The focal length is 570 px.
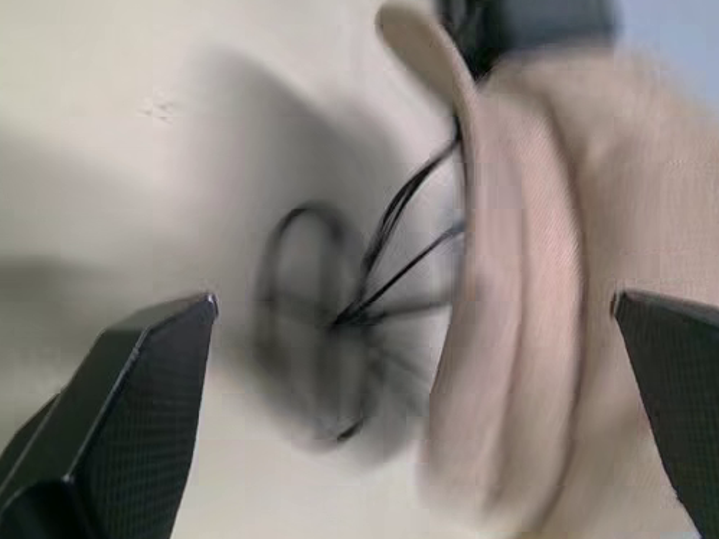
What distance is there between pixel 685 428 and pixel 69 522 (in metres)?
0.08

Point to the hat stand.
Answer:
(360, 310)

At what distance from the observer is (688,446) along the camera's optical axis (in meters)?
0.09

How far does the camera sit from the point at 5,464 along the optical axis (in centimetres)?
5.6

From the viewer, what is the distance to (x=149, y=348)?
0.230 ft

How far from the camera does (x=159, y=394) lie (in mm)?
75

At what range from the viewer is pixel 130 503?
66 mm

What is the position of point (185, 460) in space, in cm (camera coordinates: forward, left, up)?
(8.7, 2.7, -3.0)

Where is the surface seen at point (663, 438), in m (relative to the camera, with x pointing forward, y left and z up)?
(0.093, -0.049, -0.027)

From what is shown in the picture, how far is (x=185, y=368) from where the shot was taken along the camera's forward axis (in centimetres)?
8.5

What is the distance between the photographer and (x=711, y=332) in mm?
79

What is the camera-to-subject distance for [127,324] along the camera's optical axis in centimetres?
7.8
